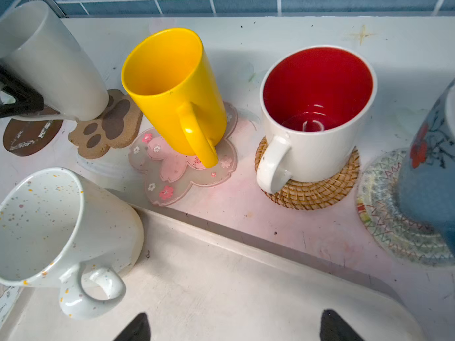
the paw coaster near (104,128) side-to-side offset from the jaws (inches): 7.6 left
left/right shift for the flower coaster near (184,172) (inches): 2.3 left
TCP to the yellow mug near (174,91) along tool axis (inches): 5.6
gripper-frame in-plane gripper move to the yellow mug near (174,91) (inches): 1.9 left and 3.0 up
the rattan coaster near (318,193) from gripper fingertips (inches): 6.5
